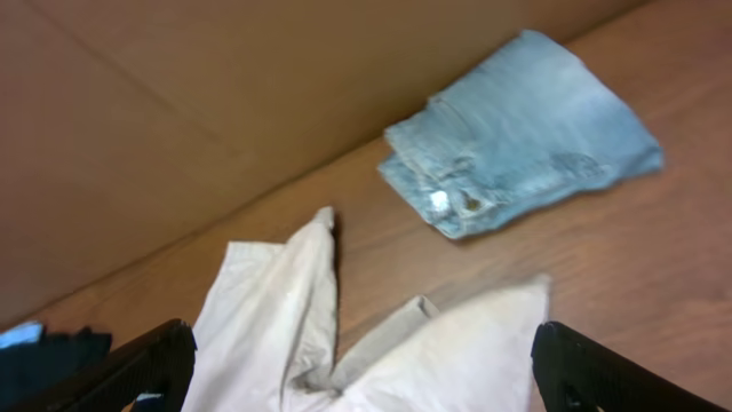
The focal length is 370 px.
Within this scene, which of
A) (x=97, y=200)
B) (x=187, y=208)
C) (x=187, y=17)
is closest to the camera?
(x=187, y=17)

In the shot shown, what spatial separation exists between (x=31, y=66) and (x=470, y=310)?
50.5 cm

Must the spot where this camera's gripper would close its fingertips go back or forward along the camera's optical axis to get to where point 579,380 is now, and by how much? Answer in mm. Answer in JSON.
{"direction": "back", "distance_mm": 19}

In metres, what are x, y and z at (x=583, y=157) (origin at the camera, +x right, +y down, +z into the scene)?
(0.259, -0.055, 0.432)

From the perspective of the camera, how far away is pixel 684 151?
0.439 m

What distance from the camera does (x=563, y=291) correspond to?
42.7 centimetres

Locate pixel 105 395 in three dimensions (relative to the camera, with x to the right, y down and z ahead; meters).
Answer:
(-0.045, 0.033, 0.064)

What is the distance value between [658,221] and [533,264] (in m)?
0.144

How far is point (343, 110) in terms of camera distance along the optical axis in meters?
0.519

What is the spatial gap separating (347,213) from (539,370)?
481 millimetres

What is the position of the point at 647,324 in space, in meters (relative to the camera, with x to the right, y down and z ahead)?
(0.301, 0.127, 0.388)

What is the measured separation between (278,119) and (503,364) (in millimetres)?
405

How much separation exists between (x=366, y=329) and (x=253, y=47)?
1.193 feet

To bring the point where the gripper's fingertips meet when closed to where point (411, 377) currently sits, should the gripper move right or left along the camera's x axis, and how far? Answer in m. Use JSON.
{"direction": "right", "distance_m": 0.059}

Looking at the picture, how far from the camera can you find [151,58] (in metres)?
0.350

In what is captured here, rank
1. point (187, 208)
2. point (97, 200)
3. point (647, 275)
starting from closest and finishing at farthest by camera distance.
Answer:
point (647, 275) < point (97, 200) < point (187, 208)

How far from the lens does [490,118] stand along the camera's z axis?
0.491 m

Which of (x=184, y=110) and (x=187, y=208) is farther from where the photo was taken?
(x=187, y=208)

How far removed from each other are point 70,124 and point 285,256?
309 millimetres

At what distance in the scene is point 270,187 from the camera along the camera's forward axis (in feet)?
2.035

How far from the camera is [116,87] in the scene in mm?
362

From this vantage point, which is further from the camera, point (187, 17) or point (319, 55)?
point (319, 55)

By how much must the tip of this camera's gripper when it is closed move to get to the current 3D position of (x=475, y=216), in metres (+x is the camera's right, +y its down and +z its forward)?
(0.132, -0.020, 0.338)

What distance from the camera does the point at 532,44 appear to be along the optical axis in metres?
0.515

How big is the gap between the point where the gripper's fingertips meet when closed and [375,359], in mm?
409

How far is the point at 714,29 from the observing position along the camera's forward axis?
0.482m

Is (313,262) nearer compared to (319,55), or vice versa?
(319,55)
